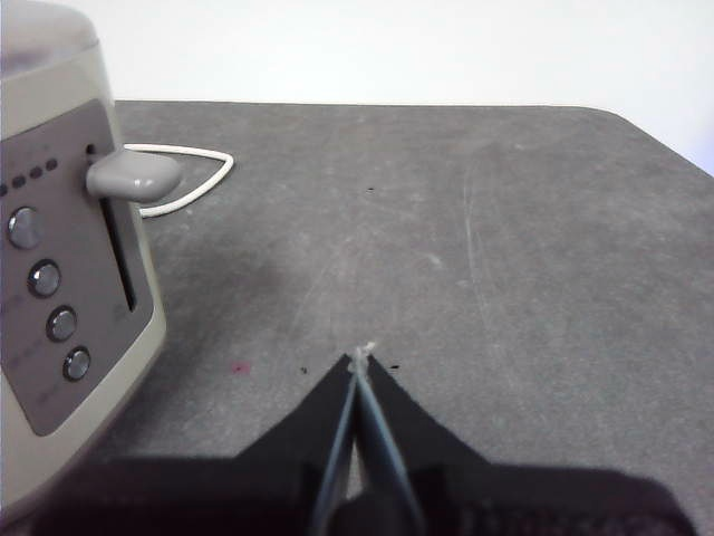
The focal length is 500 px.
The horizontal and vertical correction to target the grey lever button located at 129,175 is 88 millimetres left and 36 millimetres up.
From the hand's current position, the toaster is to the left.
